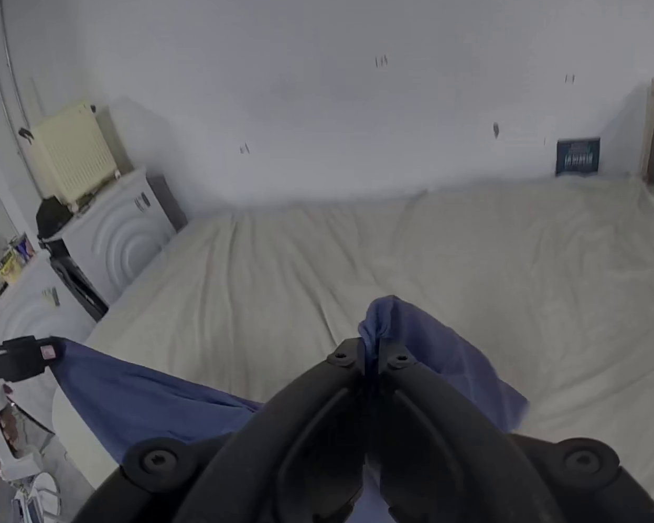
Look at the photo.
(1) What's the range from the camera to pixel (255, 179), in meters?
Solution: About 1.260 meters from the camera.
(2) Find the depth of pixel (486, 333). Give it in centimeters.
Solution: Its depth is about 51.5 centimeters.
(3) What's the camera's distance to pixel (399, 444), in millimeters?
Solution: The camera is 79 millimeters from pixel (399, 444).
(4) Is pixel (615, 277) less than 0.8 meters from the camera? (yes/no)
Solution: yes
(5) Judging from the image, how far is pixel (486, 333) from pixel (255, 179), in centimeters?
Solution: About 109.5 centimeters.
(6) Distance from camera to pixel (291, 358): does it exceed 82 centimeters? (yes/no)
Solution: no
